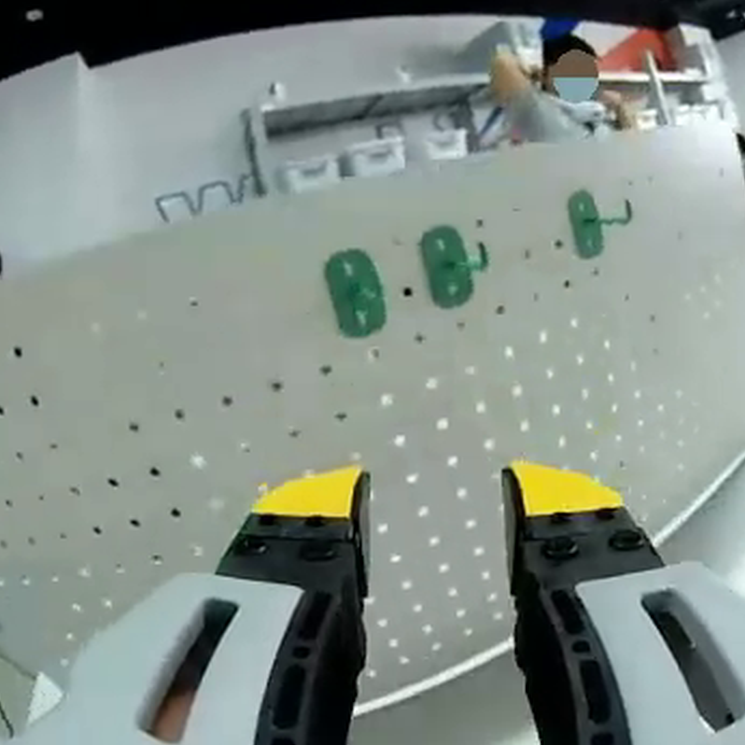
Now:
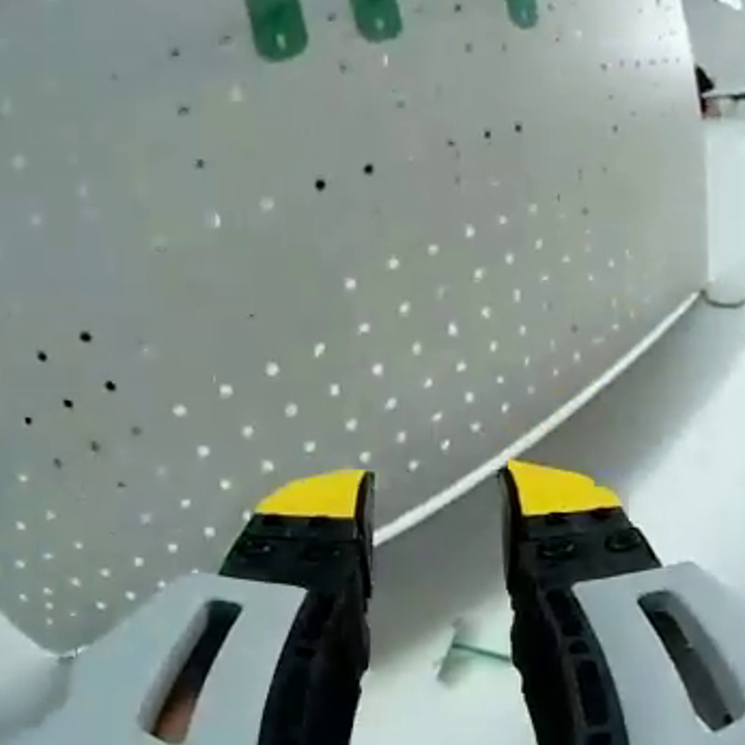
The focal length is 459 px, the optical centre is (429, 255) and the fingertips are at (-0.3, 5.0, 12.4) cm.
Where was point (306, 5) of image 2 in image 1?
[384, 279]
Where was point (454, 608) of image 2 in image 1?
[489, 739]
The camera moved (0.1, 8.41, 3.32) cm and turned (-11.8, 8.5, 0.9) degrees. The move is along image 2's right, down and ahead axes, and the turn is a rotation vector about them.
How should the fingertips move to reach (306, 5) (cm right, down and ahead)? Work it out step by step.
Same point in image 1: (384, 279)
Lens distortion: too large to triangulate
Depth by eye ≈ 18.7 cm
Right of the camera ≈ -5.8 cm
Down from the camera ≈ -11.7 cm
Offset = (right, down, depth) - fingertips = (-5.8, -11.7, 18.7) - (-0.3, 5.0, 12.4) = (-5.5, -16.7, 6.3) cm
Between the fingers? no
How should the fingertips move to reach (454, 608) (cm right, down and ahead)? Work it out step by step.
Same point in image 1: (489, 739)
Lens distortion: too large to triangulate
Depth by eye ≈ 20.4 cm
Right of the camera ≈ 1.4 cm
Down from the camera ≈ 20.1 cm
Offset = (right, down, depth) - fingertips = (1.4, 20.1, 20.4) - (-0.3, 5.0, 12.4) = (1.7, 15.1, 8.0) cm
Between the fingers? no
